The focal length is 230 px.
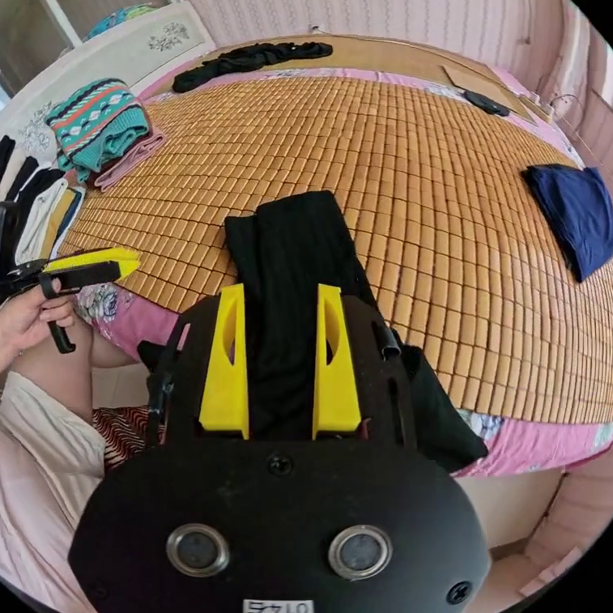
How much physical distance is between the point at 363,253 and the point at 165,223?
0.397 metres

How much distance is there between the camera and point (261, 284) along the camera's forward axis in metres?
0.326

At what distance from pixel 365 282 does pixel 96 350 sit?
0.688 m

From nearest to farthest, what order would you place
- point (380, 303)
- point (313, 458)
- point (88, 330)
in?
point (313, 458)
point (380, 303)
point (88, 330)

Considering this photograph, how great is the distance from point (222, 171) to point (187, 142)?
234 millimetres

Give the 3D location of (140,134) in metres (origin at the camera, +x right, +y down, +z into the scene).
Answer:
(-0.469, -0.495, 0.418)

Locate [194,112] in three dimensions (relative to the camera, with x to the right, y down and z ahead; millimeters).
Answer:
(-386, -696, 564)

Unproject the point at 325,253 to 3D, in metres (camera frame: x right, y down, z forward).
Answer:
(0.030, -0.079, 0.335)

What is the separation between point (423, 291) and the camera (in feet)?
1.023

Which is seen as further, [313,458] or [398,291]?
[398,291]

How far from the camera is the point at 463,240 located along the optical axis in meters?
0.329

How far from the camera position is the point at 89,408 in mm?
318

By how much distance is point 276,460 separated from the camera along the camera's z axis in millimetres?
49

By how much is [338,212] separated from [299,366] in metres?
0.246

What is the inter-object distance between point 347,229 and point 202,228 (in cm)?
26.7

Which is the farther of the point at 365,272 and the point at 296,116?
the point at 296,116

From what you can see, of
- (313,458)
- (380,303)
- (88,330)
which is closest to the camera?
(313,458)

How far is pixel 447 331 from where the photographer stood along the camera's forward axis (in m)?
0.291

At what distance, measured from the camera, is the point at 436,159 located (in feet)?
1.292

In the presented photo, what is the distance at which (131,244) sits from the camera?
1.287 ft

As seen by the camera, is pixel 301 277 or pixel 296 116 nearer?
pixel 301 277

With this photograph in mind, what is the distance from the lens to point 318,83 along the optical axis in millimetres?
550

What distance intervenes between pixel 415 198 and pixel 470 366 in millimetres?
291
